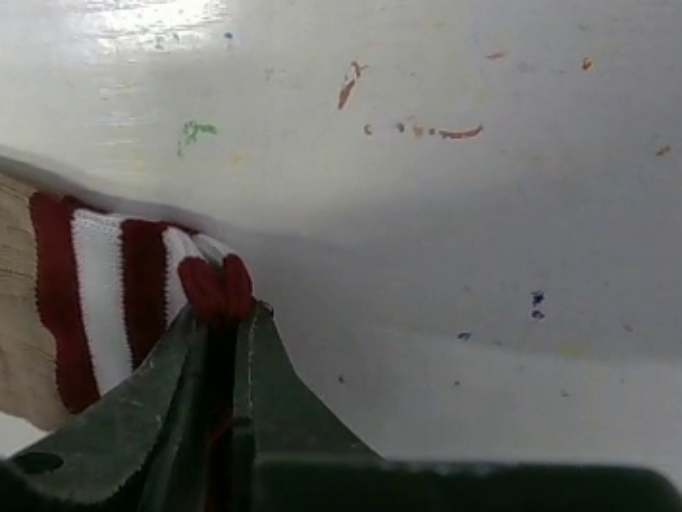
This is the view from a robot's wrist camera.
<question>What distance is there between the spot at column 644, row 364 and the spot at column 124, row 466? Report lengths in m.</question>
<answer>Close to 0.102 m.</answer>
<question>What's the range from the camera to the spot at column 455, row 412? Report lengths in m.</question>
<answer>Close to 0.163 m.</answer>
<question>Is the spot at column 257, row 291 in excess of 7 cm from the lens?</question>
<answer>Yes</answer>
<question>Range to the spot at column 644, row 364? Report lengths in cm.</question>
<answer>Its depth is about 14.2 cm.</answer>
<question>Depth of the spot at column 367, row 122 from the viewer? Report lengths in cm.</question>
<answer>12.6 cm from the camera.</answer>
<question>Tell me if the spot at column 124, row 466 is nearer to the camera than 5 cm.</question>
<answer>No</answer>
